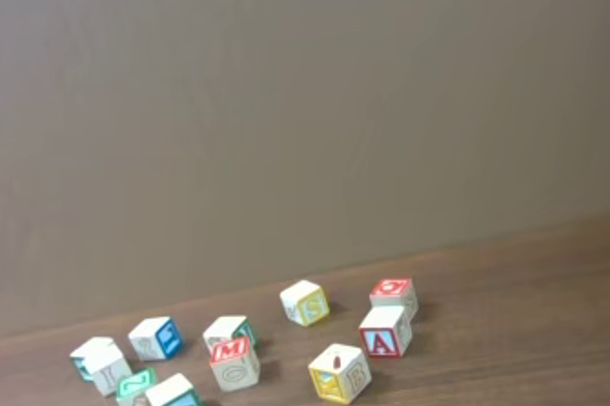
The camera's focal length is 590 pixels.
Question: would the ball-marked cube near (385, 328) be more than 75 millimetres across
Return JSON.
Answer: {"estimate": false}

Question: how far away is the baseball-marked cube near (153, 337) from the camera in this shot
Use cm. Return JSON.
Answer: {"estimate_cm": 54.7}

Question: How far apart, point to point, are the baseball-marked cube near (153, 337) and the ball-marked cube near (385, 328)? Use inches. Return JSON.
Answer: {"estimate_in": 9.2}

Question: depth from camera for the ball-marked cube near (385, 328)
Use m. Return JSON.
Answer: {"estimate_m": 0.457}

